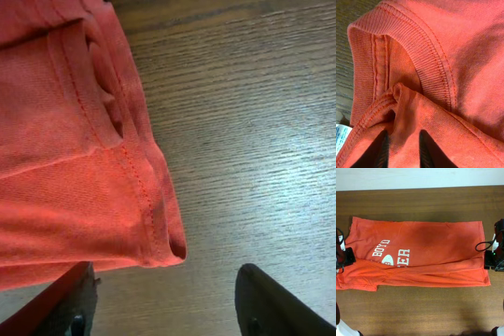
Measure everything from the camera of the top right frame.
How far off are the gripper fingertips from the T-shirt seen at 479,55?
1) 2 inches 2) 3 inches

2

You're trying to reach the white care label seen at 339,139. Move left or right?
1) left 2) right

1

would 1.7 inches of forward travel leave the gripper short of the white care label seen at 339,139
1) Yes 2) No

2

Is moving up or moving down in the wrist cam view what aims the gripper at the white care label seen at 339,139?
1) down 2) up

1

